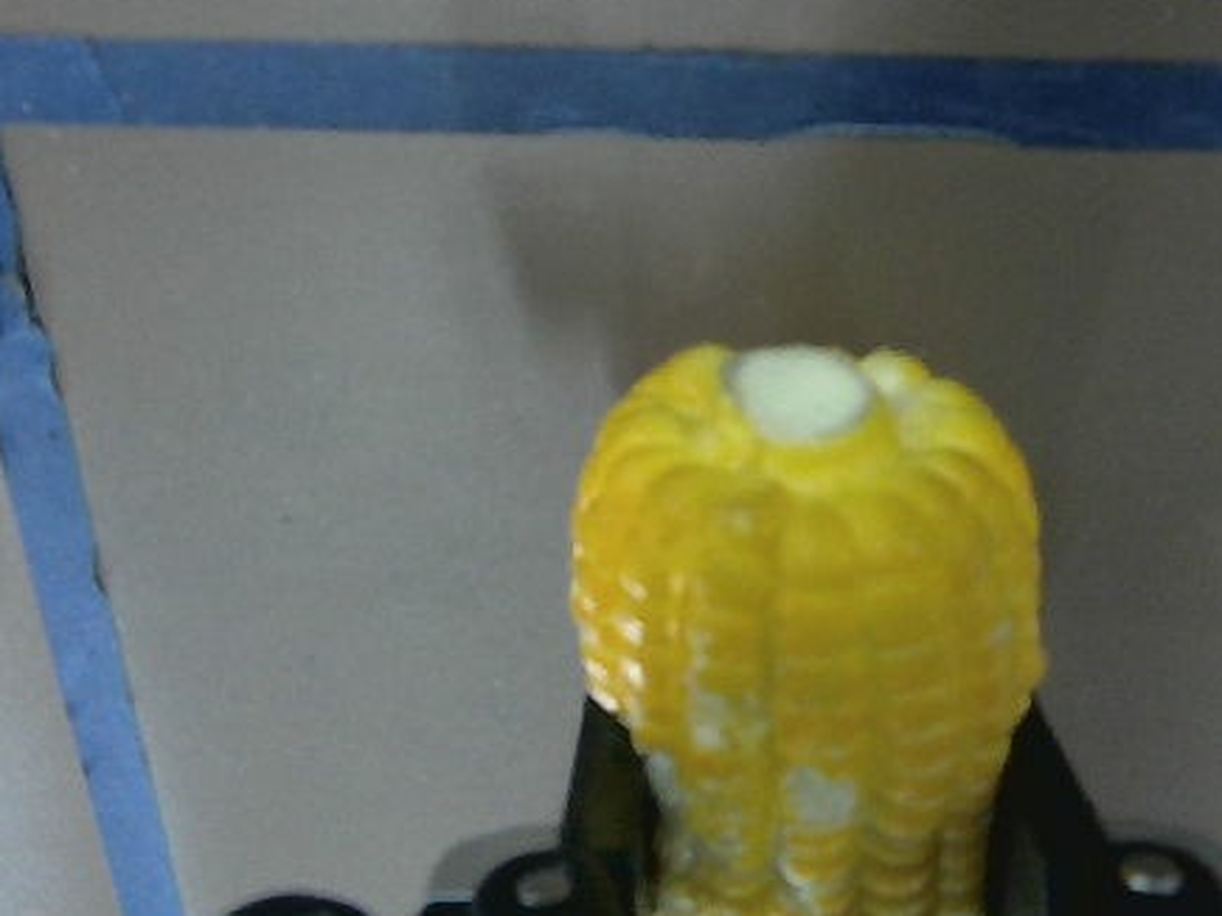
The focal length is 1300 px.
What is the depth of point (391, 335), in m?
0.16
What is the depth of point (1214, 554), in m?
0.17
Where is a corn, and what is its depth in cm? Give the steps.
Position in the image: (804, 521)
Edge pixels: (582, 657), (1043, 657)
Size in the image = 1043 - 582 = 461 px
True size ≈ 4.5 cm
Depth = focal length × true size / size in the image = 1300 × 4.5 / 461 = 12.7 cm
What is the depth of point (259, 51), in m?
0.14
